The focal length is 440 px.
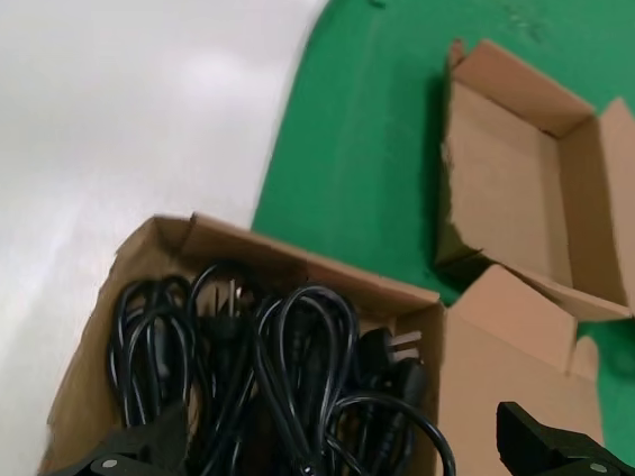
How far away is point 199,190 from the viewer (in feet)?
1.053

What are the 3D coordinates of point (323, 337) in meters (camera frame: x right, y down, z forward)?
(0.003, 0.059, 0.265)

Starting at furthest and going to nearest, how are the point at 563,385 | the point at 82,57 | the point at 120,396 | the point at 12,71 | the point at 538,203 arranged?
the point at 538,203 → the point at 563,385 → the point at 82,57 → the point at 12,71 → the point at 120,396

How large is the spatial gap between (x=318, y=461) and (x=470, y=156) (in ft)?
1.150

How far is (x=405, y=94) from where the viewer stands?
1.488ft

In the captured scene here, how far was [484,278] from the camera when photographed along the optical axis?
1.060 ft

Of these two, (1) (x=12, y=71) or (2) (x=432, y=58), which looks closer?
(1) (x=12, y=71)

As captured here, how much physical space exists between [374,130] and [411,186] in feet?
0.209

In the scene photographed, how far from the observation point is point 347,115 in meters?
0.408

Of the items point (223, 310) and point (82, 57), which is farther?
point (82, 57)

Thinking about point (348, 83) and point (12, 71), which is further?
point (348, 83)

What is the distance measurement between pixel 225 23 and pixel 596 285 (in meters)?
0.437

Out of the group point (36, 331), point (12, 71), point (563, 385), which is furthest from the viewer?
point (563, 385)

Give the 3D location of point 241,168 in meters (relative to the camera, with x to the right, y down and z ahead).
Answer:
(-0.060, -0.054, 0.342)

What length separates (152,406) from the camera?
0.759 ft

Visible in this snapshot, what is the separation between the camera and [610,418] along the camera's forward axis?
422mm

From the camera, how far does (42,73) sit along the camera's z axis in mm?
298

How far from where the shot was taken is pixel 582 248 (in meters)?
0.468

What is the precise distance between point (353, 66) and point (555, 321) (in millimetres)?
298

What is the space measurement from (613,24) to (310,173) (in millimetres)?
714

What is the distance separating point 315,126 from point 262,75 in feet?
0.210

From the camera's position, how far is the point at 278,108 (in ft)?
1.240

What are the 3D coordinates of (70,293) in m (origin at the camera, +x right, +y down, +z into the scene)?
(-0.149, 0.034, 0.262)
